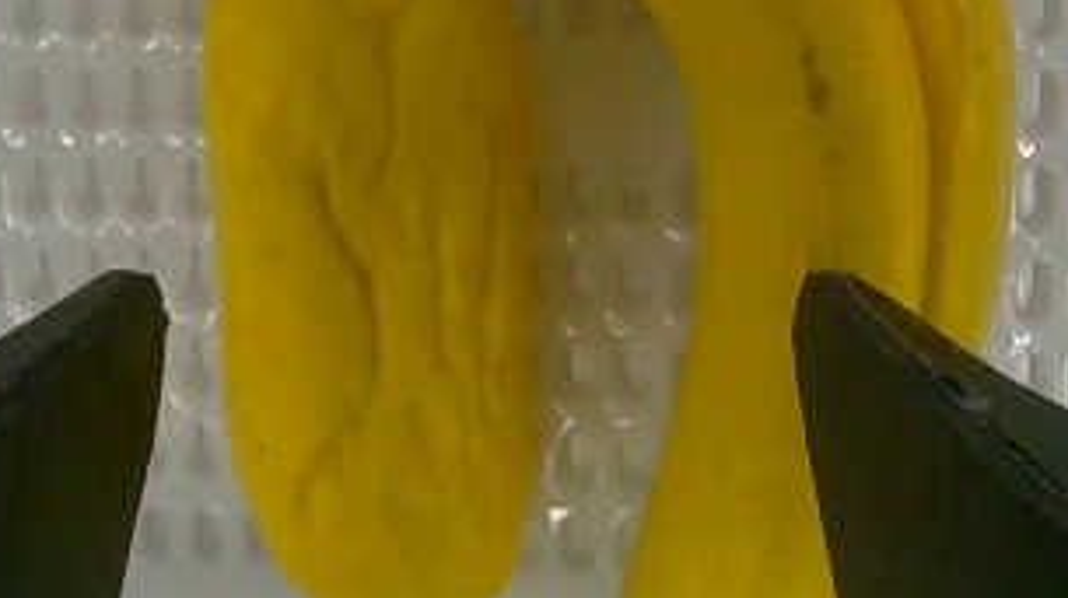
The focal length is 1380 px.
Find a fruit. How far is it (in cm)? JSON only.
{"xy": [365, 92], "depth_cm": 18.2}
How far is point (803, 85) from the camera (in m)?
0.15
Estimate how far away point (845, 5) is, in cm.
15.3
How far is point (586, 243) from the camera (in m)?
0.23
